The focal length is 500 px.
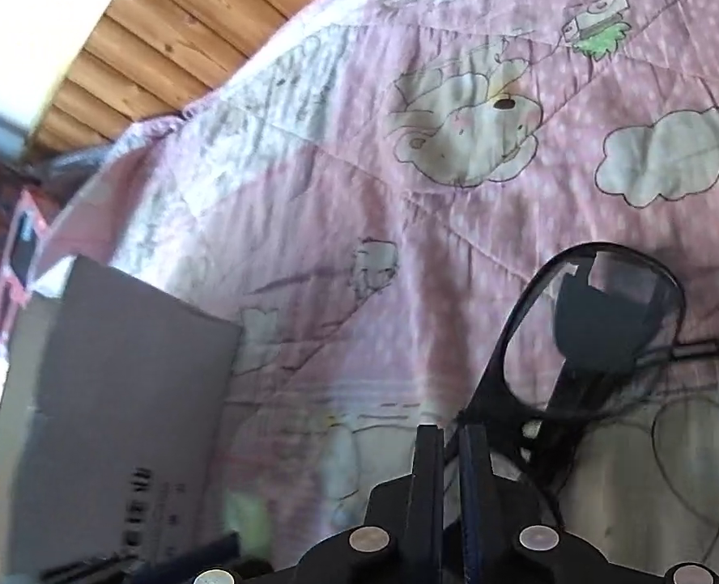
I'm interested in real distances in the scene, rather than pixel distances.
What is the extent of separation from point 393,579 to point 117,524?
22.8 centimetres

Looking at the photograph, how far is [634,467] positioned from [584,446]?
17mm

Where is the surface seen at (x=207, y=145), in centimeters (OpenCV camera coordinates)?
(-17.1, -16.0, 51.8)

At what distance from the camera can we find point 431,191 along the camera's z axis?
0.219 metres

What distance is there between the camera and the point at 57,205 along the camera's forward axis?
71.1 centimetres

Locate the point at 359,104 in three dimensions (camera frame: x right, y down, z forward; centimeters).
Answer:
(-0.3, -12.0, 30.6)

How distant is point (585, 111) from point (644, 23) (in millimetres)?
56

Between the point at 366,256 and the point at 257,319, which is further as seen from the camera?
the point at 257,319

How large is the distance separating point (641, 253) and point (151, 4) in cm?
58.6

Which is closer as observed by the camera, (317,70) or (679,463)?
(679,463)

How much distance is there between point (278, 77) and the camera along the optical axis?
451 millimetres

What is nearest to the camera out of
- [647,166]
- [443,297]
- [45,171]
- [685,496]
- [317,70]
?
[685,496]

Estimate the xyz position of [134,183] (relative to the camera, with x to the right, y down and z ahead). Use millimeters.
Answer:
(-346, -163, 690)

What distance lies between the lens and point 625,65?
0.168m

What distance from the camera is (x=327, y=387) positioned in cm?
21.6

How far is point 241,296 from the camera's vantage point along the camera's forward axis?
30.7 cm

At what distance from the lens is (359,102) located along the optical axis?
12.07 inches

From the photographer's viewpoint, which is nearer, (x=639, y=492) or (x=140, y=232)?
(x=639, y=492)

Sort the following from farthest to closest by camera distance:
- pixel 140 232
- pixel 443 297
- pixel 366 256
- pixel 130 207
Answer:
pixel 130 207 → pixel 140 232 → pixel 366 256 → pixel 443 297

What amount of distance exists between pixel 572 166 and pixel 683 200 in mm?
47

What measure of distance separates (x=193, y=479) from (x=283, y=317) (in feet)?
0.361

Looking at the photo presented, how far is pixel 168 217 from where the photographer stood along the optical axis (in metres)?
0.508

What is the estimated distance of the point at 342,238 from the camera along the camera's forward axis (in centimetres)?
25.2
